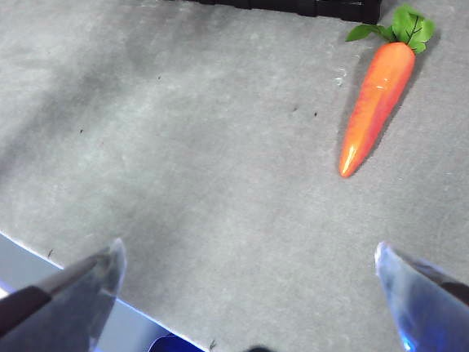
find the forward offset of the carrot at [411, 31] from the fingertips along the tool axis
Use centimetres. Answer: 28.1 cm.
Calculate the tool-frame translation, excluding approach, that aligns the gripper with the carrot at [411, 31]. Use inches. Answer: Move 6.2 in to the right and 3.1 in up.
